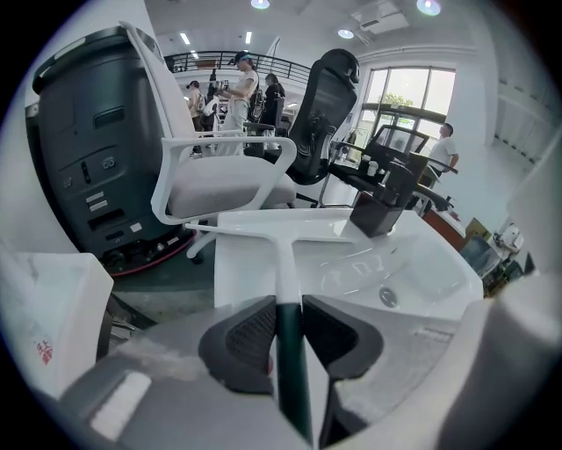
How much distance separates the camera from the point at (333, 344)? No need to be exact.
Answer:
Estimated at 6 cm.
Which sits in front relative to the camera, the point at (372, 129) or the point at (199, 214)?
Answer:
The nearer one is the point at (199, 214).
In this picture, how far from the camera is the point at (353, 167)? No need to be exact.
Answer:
I'd estimate 102 cm.
